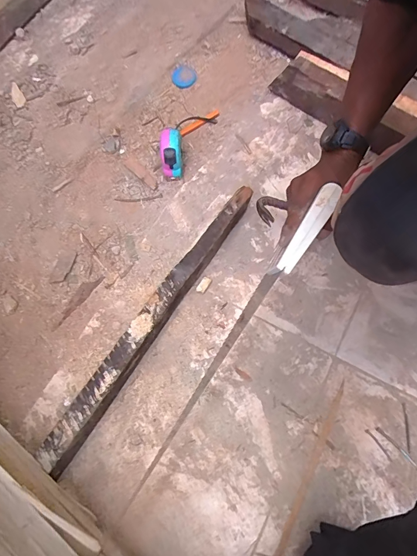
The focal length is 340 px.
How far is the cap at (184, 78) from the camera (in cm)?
79.2
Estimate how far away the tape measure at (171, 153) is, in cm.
68.0
